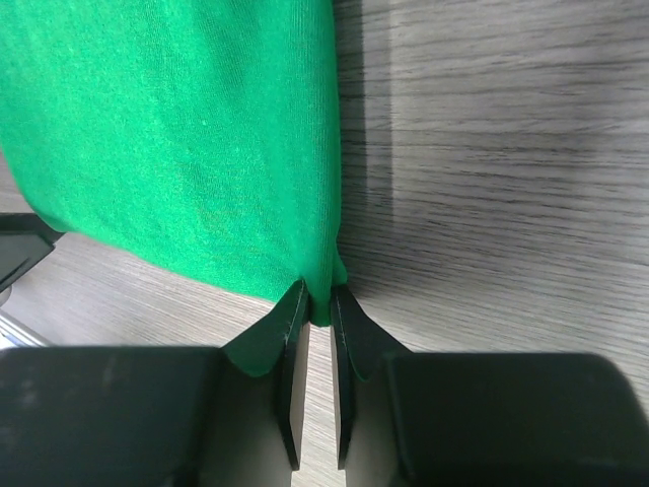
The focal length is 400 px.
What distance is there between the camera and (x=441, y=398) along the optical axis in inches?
1.27

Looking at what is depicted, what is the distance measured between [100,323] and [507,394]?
376mm

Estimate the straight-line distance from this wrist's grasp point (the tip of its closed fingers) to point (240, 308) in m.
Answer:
0.064

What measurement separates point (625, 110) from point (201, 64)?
108 millimetres

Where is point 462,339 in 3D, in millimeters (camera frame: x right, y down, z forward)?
(45, 31, 129)

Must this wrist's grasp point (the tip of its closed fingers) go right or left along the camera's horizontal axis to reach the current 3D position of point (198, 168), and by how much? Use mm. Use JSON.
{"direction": "left", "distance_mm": 43}

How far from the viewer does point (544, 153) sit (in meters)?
0.090

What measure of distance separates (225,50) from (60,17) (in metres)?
0.079

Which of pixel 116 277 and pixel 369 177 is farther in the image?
pixel 116 277

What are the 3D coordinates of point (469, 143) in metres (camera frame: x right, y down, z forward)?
(0.035, -0.025, 0.098)

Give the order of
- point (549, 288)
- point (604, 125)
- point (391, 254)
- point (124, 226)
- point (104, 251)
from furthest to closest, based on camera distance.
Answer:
point (104, 251) → point (124, 226) → point (391, 254) → point (549, 288) → point (604, 125)

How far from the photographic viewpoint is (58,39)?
0.488 feet

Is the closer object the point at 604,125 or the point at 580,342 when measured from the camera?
the point at 604,125

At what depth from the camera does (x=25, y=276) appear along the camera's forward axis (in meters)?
0.404

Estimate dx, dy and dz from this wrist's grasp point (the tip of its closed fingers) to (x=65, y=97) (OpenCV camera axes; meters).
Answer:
(-0.106, -0.079, 0.015)

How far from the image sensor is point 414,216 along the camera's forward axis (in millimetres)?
117

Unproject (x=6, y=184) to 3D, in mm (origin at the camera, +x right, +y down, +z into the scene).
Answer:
(-242, -45, 298)

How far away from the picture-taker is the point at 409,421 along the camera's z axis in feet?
0.112

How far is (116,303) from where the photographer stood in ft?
0.966

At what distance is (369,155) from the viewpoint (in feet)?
0.376

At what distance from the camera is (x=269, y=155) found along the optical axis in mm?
122

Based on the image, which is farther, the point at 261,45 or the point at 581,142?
the point at 261,45

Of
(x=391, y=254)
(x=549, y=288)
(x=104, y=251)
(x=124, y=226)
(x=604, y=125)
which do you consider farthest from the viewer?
(x=104, y=251)

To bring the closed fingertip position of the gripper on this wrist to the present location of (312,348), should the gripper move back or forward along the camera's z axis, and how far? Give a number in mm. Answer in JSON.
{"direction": "forward", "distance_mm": 30}

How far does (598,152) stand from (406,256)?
0.058 metres

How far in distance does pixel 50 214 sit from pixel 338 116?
0.190m

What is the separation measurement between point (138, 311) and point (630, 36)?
290 mm
